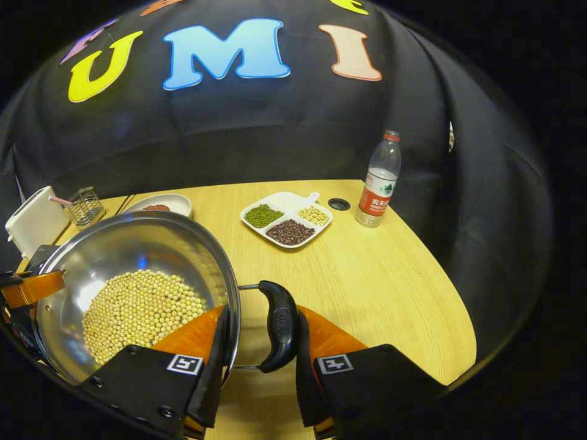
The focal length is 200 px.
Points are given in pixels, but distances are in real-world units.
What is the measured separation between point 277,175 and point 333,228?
0.291 metres

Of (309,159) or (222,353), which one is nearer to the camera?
(222,353)

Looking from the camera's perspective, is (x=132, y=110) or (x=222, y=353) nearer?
(x=222, y=353)

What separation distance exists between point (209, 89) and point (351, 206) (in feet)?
1.729

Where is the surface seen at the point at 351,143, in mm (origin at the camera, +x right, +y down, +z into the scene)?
(198, -276, 575)

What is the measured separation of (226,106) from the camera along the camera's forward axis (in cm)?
43.2

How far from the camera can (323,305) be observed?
258mm

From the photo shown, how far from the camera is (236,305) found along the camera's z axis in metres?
0.120

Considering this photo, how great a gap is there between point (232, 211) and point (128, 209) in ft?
0.902

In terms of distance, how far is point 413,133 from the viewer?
0.560 m

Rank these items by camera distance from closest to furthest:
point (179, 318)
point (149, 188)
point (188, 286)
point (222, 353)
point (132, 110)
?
point (222, 353)
point (179, 318)
point (188, 286)
point (132, 110)
point (149, 188)

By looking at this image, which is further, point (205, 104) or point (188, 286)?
point (205, 104)

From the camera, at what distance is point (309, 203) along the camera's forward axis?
18.16 inches

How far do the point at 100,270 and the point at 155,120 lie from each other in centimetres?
48.9

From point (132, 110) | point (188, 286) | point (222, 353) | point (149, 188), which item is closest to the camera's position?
point (222, 353)

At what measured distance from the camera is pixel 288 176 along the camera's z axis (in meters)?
0.607

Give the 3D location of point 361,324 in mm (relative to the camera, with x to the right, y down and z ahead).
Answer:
(103, 164, 232)

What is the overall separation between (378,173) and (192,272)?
365mm

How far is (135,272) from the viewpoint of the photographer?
0.606ft

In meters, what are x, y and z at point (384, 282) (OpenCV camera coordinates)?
(0.160, 0.118, 0.296)

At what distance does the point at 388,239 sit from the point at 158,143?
26.48 inches

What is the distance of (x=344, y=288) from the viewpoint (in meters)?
0.286

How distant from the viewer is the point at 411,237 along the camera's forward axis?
39.9 cm
